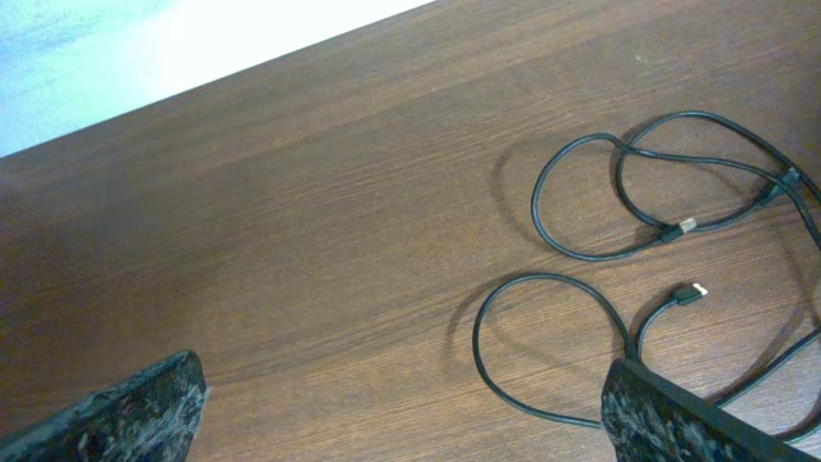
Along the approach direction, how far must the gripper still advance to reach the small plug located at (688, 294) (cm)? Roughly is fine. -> approx. 24 centimeters
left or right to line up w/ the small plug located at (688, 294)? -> right
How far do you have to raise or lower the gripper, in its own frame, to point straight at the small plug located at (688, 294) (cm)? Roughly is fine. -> 14 centimeters down
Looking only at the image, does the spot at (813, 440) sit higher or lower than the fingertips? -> lower
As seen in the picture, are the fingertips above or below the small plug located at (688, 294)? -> below
